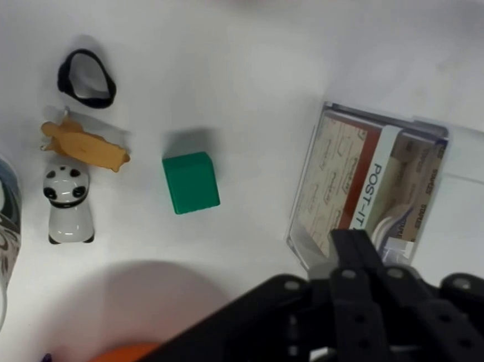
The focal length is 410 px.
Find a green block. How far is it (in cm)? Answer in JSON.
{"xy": [189, 171], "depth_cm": 25.4}
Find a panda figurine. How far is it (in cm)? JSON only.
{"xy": [65, 186], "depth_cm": 24.1}
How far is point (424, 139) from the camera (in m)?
0.18
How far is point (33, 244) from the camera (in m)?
0.27
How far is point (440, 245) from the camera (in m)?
0.19
